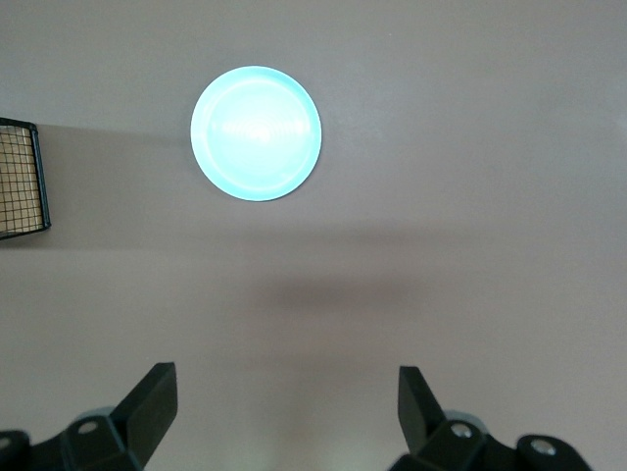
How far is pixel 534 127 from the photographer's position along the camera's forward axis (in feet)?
1.782

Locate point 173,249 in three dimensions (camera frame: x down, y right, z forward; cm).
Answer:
(2.0, -22.0, 58.5)

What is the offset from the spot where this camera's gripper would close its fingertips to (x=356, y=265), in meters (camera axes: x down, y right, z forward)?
(-0.016, 0.072, 0.421)

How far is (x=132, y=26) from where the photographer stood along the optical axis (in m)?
0.526

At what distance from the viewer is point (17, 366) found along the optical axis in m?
0.624

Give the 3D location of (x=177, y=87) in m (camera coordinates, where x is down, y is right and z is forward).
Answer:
(-0.214, -0.199, 0.542)

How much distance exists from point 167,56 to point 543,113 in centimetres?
54.4

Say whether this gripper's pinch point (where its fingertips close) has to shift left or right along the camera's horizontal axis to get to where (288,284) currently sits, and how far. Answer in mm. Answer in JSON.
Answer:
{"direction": "left", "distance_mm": 32}

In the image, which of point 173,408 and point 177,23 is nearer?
point 173,408

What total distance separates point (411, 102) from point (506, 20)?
0.548ft

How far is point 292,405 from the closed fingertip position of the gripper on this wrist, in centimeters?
51.6

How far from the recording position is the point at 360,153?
554 mm

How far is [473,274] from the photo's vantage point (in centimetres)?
58.4

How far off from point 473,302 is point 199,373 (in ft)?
1.497

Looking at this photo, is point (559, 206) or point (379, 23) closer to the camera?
point (379, 23)

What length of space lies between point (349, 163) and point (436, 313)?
0.890 feet

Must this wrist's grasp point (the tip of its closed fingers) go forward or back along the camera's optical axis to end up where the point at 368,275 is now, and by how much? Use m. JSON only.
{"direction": "forward", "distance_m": 0.423}

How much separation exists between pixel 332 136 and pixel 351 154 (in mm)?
37

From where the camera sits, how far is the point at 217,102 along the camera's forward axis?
21.30 inches

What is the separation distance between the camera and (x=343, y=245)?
1.901 feet

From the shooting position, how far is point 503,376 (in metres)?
0.614

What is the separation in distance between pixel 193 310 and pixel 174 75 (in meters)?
0.354

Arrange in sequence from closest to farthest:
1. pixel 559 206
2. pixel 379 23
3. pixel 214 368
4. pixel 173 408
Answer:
pixel 173 408, pixel 379 23, pixel 559 206, pixel 214 368

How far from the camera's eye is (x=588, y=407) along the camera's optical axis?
622 millimetres

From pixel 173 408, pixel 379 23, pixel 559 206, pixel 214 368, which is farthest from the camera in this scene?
pixel 214 368

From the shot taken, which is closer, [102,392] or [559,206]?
[559,206]

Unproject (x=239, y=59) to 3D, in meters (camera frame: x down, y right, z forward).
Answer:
(-0.251, -0.108, 0.534)
